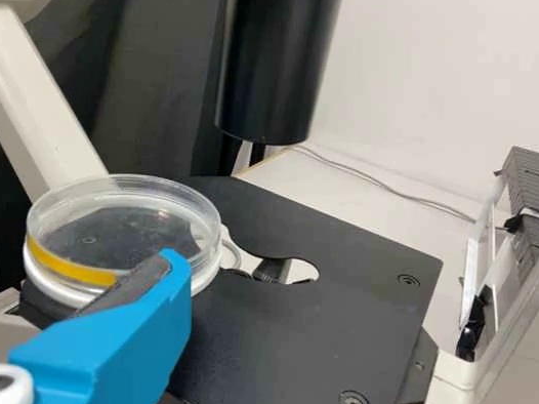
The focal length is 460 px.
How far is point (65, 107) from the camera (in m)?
0.294
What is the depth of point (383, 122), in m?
0.889
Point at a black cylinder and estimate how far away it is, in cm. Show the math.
Location: (284, 18)
Edges: (229, 46), (324, 61)
Apparent size = √((324 - 229)² + (61 - 46)²) = 96 px
True size ≈ 4.0 cm
Depth = focal length × true size / apparent size = 460 × 4.0 / 96 = 19.2 cm
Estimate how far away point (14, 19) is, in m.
0.283
